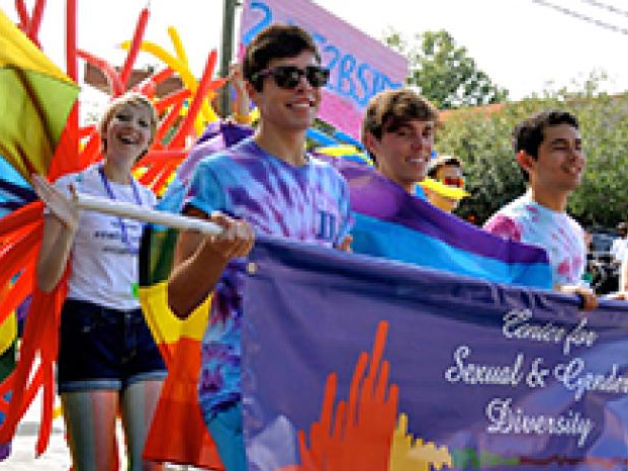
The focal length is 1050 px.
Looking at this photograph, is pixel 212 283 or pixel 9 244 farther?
pixel 9 244

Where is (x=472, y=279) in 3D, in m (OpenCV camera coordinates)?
(0.46, 0.13, 3.03)

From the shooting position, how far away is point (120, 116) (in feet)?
13.9

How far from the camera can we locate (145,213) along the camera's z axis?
7.83 feet

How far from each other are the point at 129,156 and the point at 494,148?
33.4 m

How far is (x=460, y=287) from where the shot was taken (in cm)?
299

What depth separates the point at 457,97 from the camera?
221ft

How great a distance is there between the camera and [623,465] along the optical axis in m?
3.54

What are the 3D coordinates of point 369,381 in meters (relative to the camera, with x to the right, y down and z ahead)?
(0.14, 0.38, 2.72)

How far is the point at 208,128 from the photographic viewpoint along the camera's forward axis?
4577 mm

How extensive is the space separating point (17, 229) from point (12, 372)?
0.72m

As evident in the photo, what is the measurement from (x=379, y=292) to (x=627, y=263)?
1.73m

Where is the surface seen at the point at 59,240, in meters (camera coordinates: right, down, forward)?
(-0.88, 0.02, 3.64)

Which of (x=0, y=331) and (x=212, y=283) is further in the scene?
(x=0, y=331)

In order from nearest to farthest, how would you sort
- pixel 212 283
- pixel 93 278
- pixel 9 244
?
pixel 212 283
pixel 93 278
pixel 9 244

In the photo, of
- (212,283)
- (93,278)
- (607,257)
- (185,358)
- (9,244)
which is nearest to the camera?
(212,283)

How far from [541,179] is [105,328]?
174 cm

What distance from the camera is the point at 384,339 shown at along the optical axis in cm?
279

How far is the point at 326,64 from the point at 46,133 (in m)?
3.13

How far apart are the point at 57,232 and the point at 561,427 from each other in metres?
1.82

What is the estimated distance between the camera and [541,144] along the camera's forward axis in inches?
158

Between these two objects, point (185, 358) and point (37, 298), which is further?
point (37, 298)

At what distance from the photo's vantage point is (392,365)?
2792 millimetres
